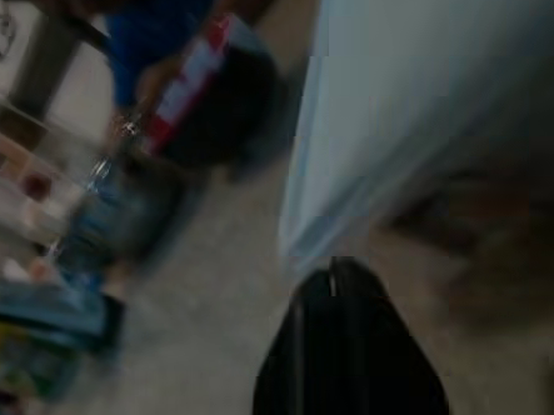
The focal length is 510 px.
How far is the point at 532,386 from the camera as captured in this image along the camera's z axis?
10.8cm

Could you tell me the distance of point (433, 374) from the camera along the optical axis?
7.8cm

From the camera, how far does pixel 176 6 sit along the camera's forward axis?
2.856 ft

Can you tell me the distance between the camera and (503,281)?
0.125 metres

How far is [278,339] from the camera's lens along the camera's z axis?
0.282 feet

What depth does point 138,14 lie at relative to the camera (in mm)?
882

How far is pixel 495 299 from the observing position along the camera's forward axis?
4.91 inches

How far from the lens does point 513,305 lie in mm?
120

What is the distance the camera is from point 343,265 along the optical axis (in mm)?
97
